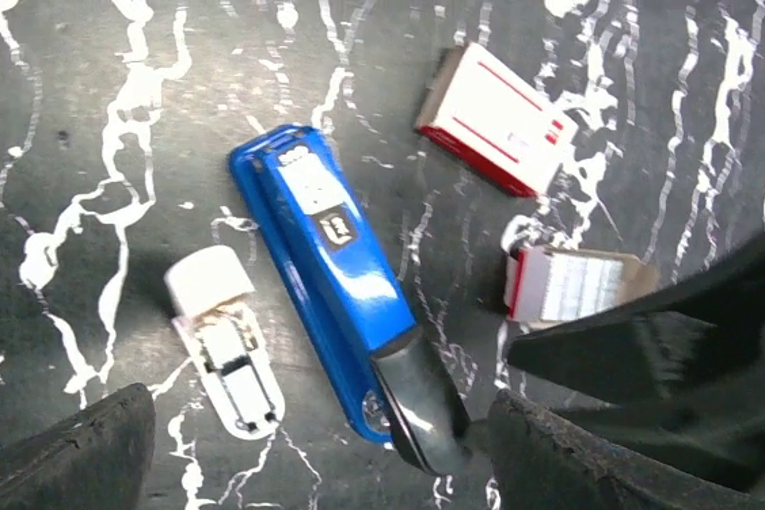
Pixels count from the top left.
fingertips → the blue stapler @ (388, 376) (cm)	7.1
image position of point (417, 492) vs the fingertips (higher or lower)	lower
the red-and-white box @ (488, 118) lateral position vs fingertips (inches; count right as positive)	+2.8
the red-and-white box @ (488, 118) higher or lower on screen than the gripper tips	higher
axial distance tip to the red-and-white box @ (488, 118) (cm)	14.9
